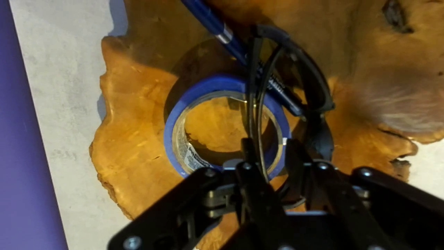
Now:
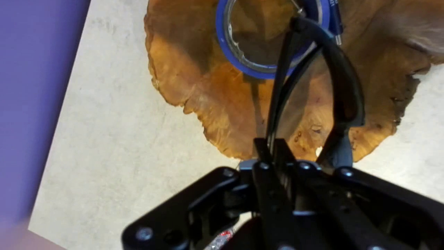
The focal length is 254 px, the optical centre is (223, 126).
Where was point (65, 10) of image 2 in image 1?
[23, 150]
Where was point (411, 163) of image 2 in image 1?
hidden
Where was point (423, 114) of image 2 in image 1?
[428, 160]
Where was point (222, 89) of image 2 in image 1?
hidden
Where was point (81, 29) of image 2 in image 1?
[46, 159]
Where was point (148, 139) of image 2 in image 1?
hidden
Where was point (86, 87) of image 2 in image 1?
[75, 205]
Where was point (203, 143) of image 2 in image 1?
hidden
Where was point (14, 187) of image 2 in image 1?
out of view
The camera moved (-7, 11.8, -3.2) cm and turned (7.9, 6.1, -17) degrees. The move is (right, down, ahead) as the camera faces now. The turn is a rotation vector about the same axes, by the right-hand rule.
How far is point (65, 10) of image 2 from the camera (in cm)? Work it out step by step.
Same point in image 1: (23, 150)
Lens distortion: small
With the camera's turn undone = (23, 150) rotated by (-7.9, -6.1, 17) degrees = (-30, 119)
Parallax in y = 119 - 10 = 109 px
Pixels from centre = 119 - 126 = -7 px
Depth = (focal length * move down - pixels from centre * move ahead) / parallax = (254 * 11.8 - (-7) * (-3.2)) / 109 = (2997.2 - 22.4) / 109 = 2974.8 / 109 = 27.3 cm
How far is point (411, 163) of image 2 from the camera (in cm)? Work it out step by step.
Same point in image 1: hidden, so can't triangulate
Depth ≈ 27.4 cm
